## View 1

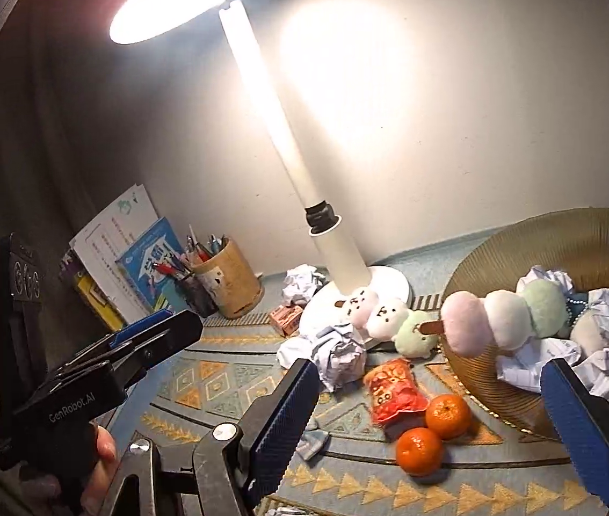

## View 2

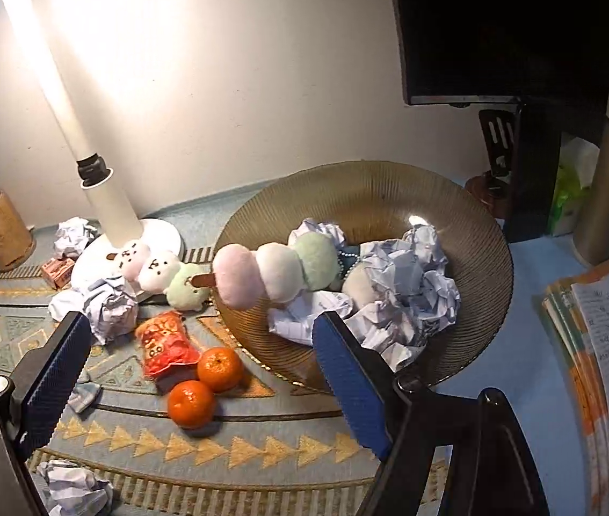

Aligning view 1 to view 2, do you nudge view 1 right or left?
Left.
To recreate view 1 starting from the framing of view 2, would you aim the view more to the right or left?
Left.
